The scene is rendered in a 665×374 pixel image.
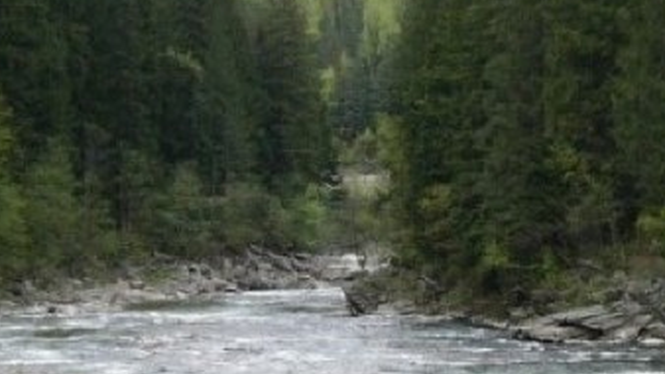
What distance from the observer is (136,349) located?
3923 cm

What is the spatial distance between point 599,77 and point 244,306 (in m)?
20.5

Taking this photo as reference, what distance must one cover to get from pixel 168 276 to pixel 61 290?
10327mm

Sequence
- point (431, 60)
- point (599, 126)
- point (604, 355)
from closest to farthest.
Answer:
point (604, 355), point (599, 126), point (431, 60)

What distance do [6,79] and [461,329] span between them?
1406 inches

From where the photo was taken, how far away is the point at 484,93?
5226cm

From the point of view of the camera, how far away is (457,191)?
5335 centimetres

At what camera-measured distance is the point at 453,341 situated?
41.1m

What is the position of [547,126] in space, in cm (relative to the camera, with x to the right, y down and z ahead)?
(808, -225, 4812)

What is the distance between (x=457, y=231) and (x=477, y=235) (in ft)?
6.41

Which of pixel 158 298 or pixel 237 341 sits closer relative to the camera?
pixel 237 341

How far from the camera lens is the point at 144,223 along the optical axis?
257 feet

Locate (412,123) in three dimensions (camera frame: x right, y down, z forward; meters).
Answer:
(3.68, -2.95, 59.32)

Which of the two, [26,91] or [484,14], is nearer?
[484,14]

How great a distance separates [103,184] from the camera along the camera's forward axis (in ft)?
256

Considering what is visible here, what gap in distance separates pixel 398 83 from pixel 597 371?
35.0 metres

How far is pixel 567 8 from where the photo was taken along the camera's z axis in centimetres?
4858

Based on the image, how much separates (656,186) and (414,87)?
17.3 meters

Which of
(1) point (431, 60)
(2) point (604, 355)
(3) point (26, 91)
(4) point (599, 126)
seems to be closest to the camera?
(2) point (604, 355)

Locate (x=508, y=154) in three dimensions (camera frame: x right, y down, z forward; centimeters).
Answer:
(666, -122, 4850)

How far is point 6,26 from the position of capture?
71177 mm

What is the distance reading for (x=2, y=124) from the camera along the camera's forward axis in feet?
221

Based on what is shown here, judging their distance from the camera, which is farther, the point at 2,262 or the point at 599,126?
the point at 2,262
